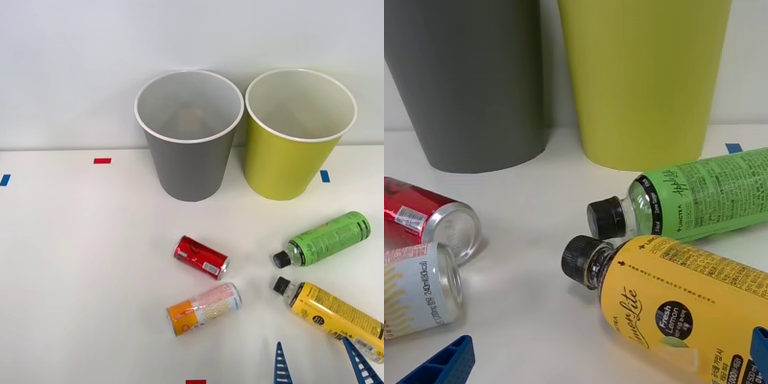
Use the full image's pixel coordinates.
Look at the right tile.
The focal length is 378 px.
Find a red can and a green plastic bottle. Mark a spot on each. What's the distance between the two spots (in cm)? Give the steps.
Red can: pixel (423, 212), depth ~ 28.0 cm
Green plastic bottle: pixel (736, 189), depth ~ 28.9 cm
Difference in the image plane ~ 23.6 cm
Depth difference = 28.9 - 28.0 = 0.9 cm
Straight-line distance = sqrt(difference in the image plane**2 + depth difference**2) = sqrt(23.6**2 + 0.9**2) = 23.6 cm
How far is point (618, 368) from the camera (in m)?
0.216
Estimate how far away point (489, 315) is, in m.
0.255
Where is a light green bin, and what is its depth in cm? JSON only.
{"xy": [646, 40], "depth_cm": 35.6}
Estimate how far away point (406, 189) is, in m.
0.306
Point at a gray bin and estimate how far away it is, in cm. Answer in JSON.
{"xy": [466, 50], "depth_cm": 37.8}
